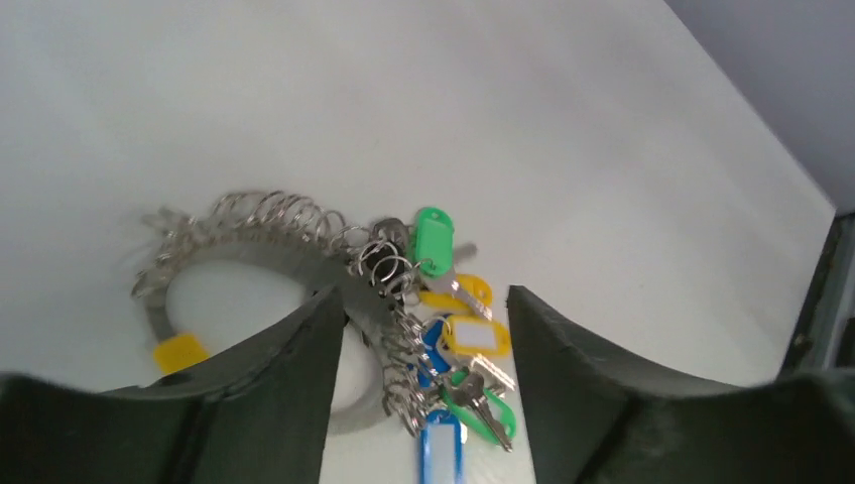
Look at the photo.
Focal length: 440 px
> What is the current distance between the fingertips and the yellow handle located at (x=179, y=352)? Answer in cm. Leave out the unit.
11.4
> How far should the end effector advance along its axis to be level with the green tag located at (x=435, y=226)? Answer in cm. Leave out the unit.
9.0
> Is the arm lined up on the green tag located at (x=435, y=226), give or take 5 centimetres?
No.
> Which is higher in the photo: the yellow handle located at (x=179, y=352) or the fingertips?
The fingertips.
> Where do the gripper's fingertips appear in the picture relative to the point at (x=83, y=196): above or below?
Below.
